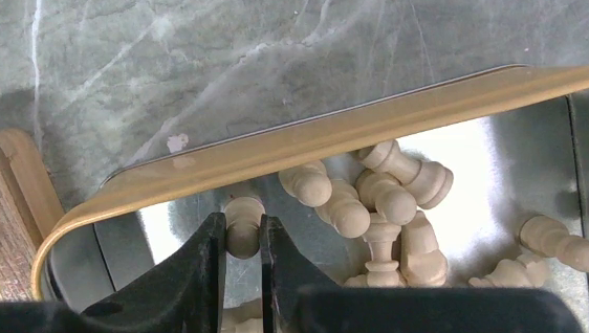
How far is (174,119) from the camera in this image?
0.529 ft

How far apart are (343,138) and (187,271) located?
0.051 meters

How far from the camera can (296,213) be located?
6.72 inches

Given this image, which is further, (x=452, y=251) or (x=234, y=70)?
(x=452, y=251)

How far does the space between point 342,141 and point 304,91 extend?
56 mm

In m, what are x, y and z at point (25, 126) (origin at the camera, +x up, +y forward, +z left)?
(0.014, 0.155, 0.096)

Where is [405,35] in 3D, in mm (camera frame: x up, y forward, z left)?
(47, 167, -39)

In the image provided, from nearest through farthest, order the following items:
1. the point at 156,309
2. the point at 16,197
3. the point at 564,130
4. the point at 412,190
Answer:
the point at 156,309 < the point at 16,197 < the point at 412,190 < the point at 564,130

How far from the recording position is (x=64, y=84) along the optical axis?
6.05 inches

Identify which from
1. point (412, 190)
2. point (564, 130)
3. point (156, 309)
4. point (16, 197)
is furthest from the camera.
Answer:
point (564, 130)

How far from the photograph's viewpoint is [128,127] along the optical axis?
0.160 metres

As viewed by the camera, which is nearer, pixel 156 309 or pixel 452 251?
pixel 156 309

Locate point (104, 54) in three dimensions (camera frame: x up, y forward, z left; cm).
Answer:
(3.9, 15.4, 6.6)

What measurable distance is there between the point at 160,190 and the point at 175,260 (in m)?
0.020

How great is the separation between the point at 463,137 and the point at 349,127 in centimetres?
6.4

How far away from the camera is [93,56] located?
0.153 meters

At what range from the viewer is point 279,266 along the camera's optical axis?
3.86 inches

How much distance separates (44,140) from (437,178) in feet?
0.454

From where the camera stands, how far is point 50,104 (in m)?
0.154

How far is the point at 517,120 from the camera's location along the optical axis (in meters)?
0.175

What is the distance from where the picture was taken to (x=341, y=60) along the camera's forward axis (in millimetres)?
165

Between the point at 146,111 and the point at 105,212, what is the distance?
60mm
